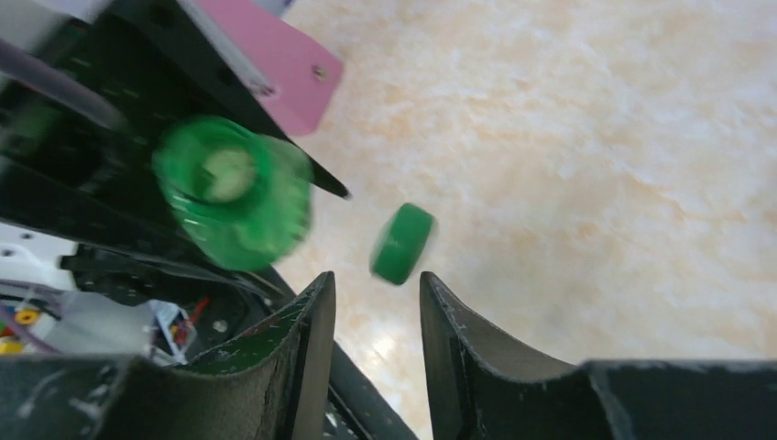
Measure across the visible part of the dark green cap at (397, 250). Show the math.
Real span: about 2.9 cm
Edge pixels: (384, 279), (418, 207)
Apparent span = sqrt((418 - 384)^2 + (279 - 207)^2) = 80 px
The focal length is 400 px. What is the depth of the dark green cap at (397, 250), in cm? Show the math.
Depth = focal length * real span / apparent span = 400 * 2.9 / 80 = 14.5 cm
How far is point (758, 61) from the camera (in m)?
0.284
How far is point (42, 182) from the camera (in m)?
0.142
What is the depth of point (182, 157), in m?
0.117
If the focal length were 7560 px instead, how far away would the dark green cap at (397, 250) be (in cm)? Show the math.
Depth = focal length * real span / apparent span = 7560 * 2.9 / 80 = 274.1 cm
